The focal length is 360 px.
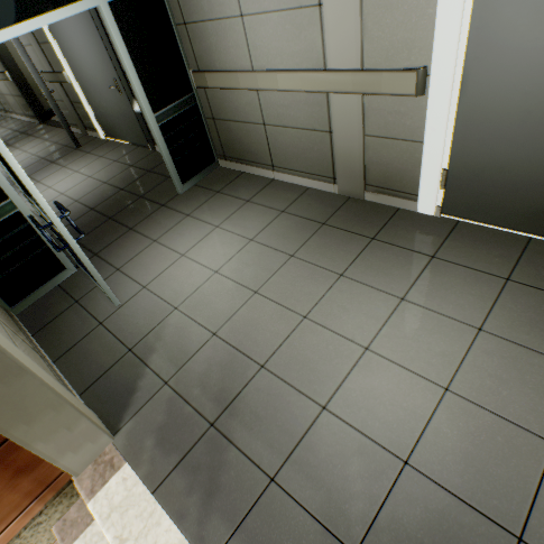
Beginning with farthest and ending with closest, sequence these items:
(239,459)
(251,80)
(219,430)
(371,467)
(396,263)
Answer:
(251,80)
(396,263)
(219,430)
(239,459)
(371,467)

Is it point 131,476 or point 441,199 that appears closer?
point 131,476

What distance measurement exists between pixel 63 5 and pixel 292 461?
3890 millimetres

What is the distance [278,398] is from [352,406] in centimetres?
45

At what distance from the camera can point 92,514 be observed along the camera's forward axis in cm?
214

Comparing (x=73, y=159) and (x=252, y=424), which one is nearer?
(x=252, y=424)

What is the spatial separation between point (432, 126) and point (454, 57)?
465mm

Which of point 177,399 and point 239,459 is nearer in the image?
point 239,459

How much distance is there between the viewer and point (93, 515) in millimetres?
1983

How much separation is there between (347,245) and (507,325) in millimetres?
1290

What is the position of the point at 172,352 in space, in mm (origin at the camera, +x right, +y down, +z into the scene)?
(-776, 621, 2703)

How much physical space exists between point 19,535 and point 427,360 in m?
2.63

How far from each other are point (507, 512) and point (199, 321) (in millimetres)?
2140

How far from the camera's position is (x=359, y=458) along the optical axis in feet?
6.49

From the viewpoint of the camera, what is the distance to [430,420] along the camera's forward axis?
2.06 m

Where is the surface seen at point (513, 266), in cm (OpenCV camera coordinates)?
(170, -4, 271)

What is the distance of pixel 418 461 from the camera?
6.31 ft

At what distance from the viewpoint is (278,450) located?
2.07m

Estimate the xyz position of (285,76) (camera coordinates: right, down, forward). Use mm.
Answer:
(107, -1736, 3216)

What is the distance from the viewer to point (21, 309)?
11.2ft

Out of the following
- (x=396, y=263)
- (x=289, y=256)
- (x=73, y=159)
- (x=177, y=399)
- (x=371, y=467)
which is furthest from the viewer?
(x=73, y=159)

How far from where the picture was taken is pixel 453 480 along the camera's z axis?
1842mm

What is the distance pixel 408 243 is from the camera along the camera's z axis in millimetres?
3063
